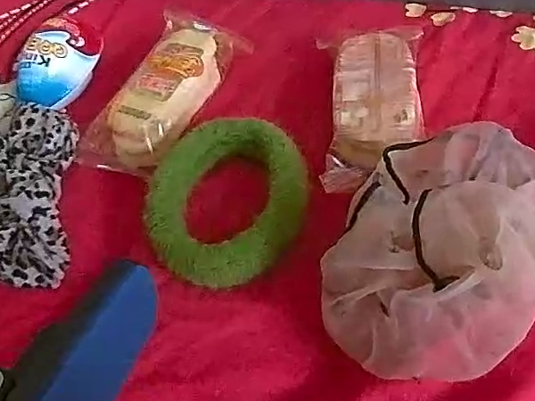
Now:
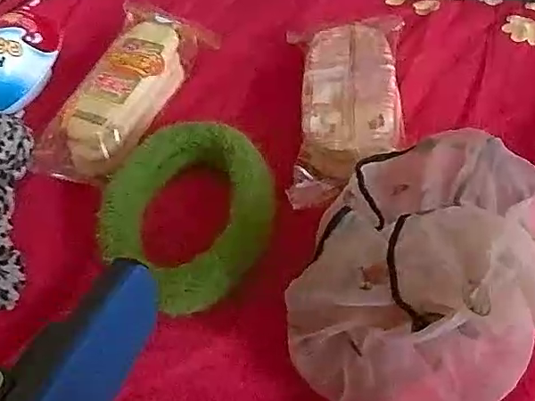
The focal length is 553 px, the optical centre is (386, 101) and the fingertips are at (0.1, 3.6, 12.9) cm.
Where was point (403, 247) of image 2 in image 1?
[426, 216]
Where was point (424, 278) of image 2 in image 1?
[444, 241]
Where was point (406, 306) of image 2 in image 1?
[428, 270]
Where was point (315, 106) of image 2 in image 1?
[345, 103]
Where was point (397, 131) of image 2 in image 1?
[418, 125]
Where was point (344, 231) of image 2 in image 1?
[374, 203]
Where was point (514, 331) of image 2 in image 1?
[523, 289]
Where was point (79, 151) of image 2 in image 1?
[123, 144]
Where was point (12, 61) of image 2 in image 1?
[57, 61]
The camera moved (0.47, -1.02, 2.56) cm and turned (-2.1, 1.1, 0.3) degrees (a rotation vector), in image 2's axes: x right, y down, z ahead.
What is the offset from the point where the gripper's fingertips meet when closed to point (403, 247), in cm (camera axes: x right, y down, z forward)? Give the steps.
Match in image 1: (426, 216)
Lens distortion: small
Without the rotation = (426, 216) rotated by (2.1, -1.1, -0.3) degrees = (416, 195)
Parallax in y = 195 - 247 = -52 px
Pixels from centre = 195 - 101 = 94 px
Depth = (focal length * move down - pixels from centre * move ahead) / parallax = (553 * (-1.02) - 94 * 2.56) / (-52) = (-564.06 - 240.64) / (-52) = -804.7 / (-52) = 15.5 cm
Right of the camera = (x - centre x) * depth / focal length = (403 - 386) * 15.5 / 553 = 0.5 cm
Down from the camera = (y - centre y) * depth / focal length = (247 - 101) * 15.5 / 553 = 4.1 cm
Offset = (right, down, depth) - fingertips = (0.5, 4.1, 15.5) - (0.1, 3.6, 12.9) = (0.4, 0.5, 2.6) cm
Would the fingertips close on that exact spot? no
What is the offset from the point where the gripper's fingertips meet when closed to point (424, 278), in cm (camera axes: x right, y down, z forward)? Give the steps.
Match in image 1: (444, 241)
Lens distortion: small
Without the rotation = (444, 241) rotated by (2.1, -1.1, -0.3) degrees = (434, 219)
Parallax in y = 219 - 278 = -59 px
Pixels from centre = 219 - 101 = 118 px
Depth = (focal length * move down - pixels from centre * move ahead) / parallax = (553 * (-1.02) - 118 * 2.56) / (-59) = (-564.06 - 302.08) / (-59) = -866.14 / (-59) = 14.7 cm
Right of the camera ~ 1.1 cm
Down from the camera ~ 4.9 cm
Offset = (right, down, depth) - fingertips = (1.1, 4.9, 14.7) - (0.1, 3.6, 12.9) = (1.0, 1.3, 1.8) cm
Would the fingertips close on that exact spot? maybe
